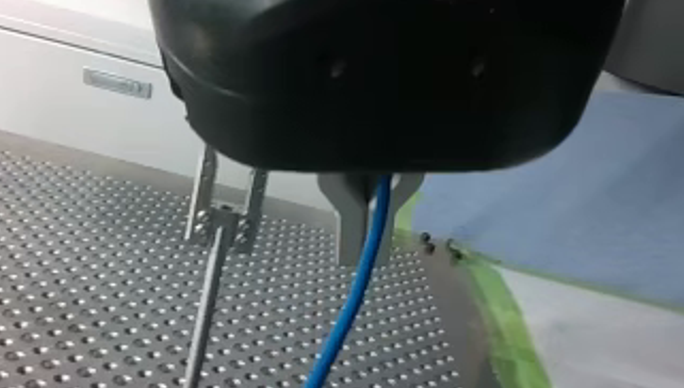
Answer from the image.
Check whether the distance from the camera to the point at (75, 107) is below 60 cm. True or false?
false
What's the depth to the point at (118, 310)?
42 cm
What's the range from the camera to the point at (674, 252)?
89 cm
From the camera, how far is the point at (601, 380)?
51 cm
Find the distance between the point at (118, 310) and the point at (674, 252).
75 cm
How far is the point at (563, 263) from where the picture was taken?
87 cm
